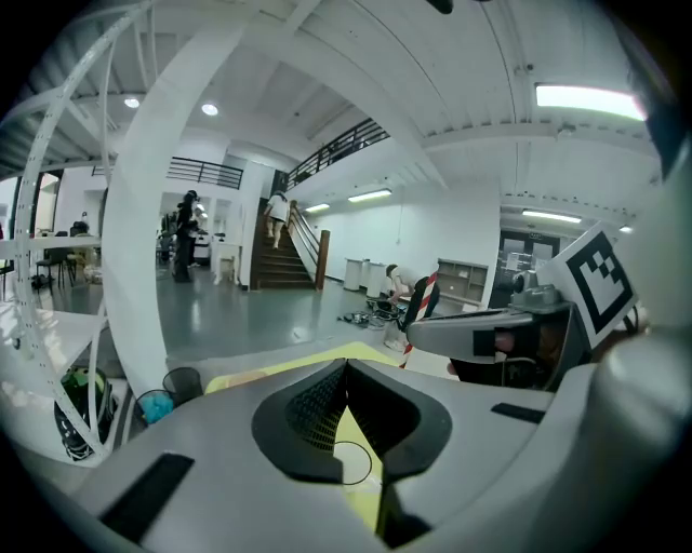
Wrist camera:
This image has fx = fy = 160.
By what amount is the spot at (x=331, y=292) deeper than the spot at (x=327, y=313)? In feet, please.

Taking the spot at (x=327, y=313) as the reference, the spot at (x=331, y=292) is farther away by 4.0 feet.

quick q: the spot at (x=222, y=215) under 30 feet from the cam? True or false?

True.

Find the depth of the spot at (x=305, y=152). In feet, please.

The camera depth at the spot at (x=305, y=152) is 18.7 feet.

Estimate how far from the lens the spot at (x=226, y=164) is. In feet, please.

The spot at (x=226, y=164) is at a depth of 16.4 feet.

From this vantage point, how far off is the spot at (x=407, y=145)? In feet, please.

Seen from the camera, the spot at (x=407, y=145) lies at a depth of 5.7 feet.

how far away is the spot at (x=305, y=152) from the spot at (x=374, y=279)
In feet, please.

A straight line from the spot at (x=374, y=279) to the spot at (x=305, y=152) would be 20.0 feet long.

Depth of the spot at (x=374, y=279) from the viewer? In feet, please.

The spot at (x=374, y=279) has a depth from the camera of 11.3 feet.

